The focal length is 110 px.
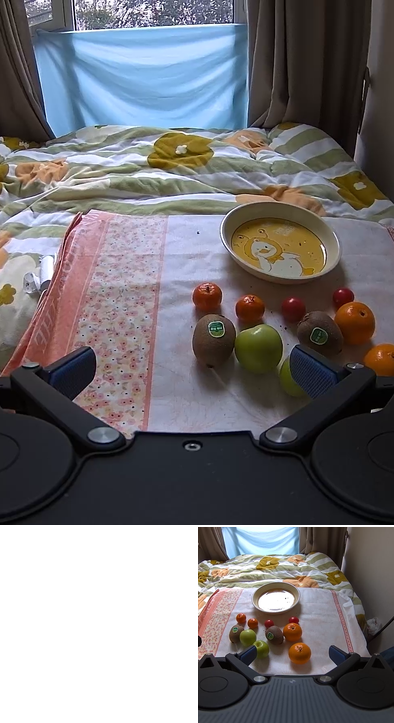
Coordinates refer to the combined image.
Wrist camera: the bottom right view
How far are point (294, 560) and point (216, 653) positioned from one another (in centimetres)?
116.2

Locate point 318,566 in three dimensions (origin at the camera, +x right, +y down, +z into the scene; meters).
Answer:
(0.242, -0.627, 1.069)

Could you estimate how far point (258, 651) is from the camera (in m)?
0.289

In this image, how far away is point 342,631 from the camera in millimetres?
387

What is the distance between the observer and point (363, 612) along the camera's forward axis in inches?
26.31

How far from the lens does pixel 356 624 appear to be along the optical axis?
0.351 m

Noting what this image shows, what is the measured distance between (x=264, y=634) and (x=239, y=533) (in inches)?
66.79

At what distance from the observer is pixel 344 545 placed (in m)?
1.085

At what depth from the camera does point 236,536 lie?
109.7 cm

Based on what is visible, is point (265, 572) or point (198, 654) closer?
point (198, 654)

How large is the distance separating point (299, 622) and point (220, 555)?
172.2 cm

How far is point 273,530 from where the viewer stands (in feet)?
3.685

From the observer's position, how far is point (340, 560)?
4.211 feet

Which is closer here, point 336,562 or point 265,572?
point 265,572

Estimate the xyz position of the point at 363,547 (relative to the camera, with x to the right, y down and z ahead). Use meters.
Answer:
(0.695, -0.769, 0.775)

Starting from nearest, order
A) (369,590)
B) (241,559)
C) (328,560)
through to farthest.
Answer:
(369,590)
(328,560)
(241,559)

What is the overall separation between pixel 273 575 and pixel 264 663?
32.92 inches
